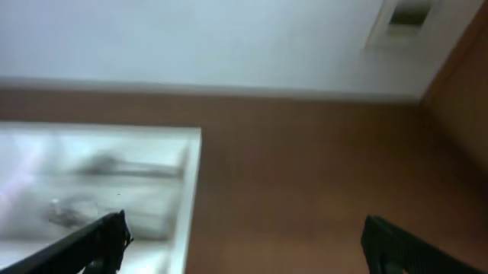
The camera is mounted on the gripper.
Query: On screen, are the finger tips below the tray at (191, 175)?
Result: yes
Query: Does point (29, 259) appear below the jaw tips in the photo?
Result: yes
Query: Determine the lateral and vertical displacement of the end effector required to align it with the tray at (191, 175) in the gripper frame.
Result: 82 mm to the left and 149 mm down
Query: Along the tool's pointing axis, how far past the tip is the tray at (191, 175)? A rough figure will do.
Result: around 259 mm
